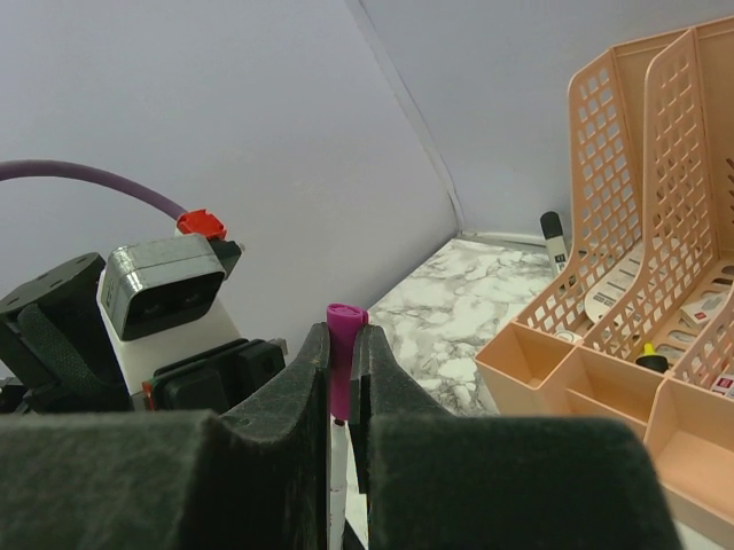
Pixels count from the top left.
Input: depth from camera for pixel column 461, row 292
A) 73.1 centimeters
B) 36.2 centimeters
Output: A) 73.1 centimeters
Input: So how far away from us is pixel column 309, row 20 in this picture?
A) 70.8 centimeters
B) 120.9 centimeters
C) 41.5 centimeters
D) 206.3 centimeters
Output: A) 70.8 centimeters
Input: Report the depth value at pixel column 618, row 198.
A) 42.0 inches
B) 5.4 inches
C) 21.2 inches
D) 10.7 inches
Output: C) 21.2 inches
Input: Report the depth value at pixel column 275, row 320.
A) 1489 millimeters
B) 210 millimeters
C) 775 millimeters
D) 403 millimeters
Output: C) 775 millimeters
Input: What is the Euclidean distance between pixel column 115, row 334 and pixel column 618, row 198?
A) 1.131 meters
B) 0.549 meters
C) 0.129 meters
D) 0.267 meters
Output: B) 0.549 meters
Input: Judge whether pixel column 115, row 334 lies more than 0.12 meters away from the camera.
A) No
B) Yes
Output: B) Yes
